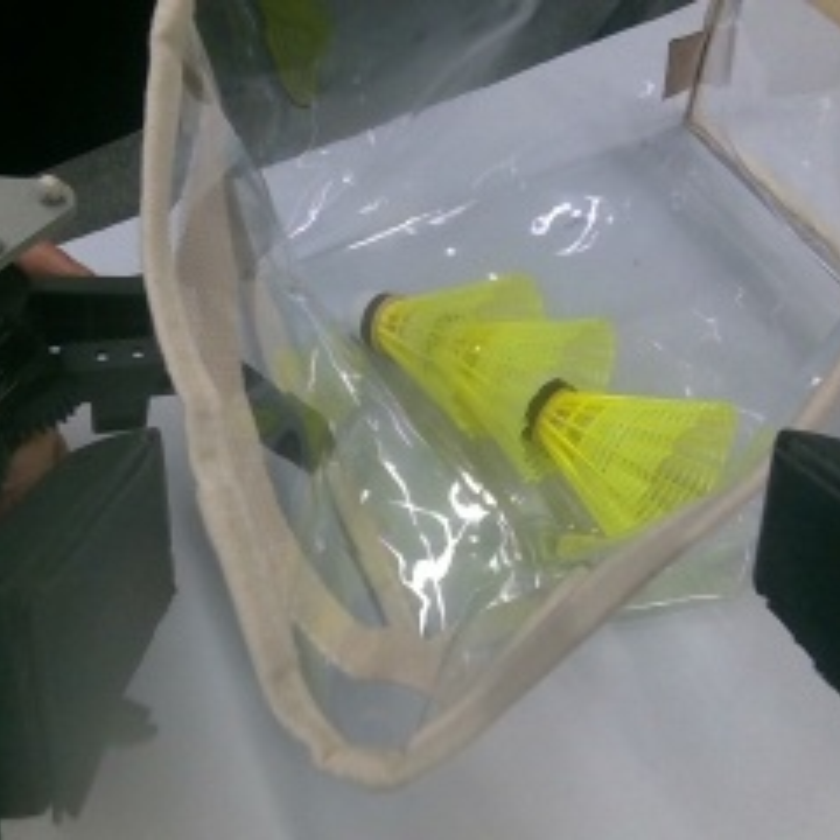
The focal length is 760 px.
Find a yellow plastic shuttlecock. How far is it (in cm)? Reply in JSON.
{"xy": [635, 446], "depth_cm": 24.9}
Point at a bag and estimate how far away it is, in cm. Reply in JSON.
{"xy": [834, 232], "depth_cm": 34.1}
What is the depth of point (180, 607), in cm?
29.5
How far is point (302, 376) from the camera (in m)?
0.335
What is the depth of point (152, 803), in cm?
26.2
